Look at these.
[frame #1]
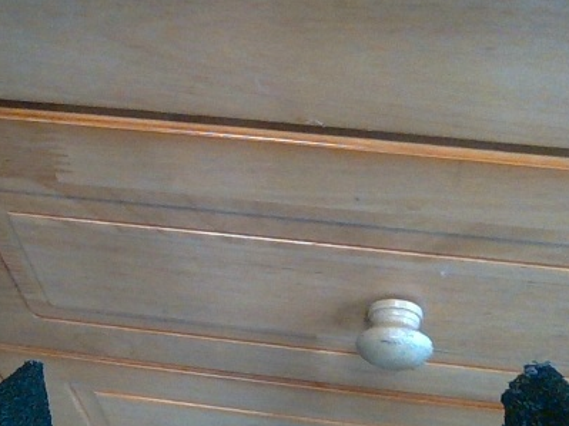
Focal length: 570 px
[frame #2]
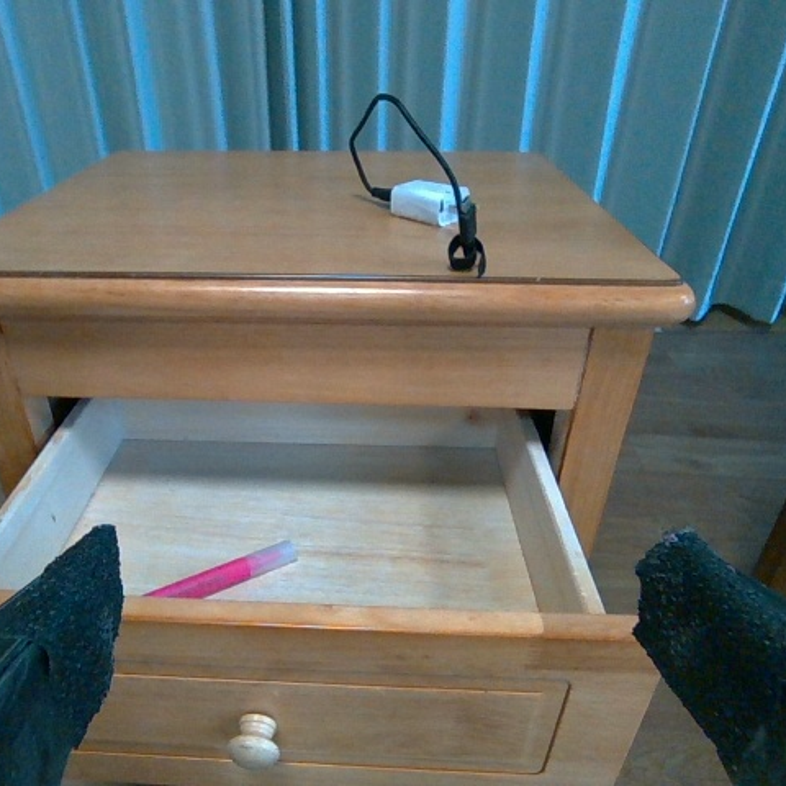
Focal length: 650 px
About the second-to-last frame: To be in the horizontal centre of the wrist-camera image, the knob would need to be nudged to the left.
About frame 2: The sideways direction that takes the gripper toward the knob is left.
